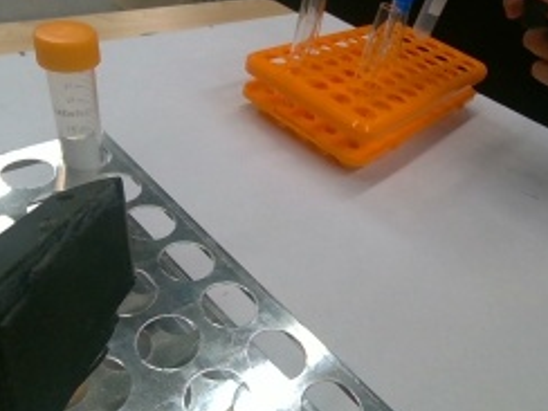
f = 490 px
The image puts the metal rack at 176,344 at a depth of 15 cm.
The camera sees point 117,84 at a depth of 40 cm.
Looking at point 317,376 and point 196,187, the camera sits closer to point 317,376.
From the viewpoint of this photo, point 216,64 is 47 cm away.
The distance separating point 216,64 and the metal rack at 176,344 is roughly 36 cm.
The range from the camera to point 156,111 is 38 cm.
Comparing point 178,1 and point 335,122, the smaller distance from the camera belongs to point 335,122.
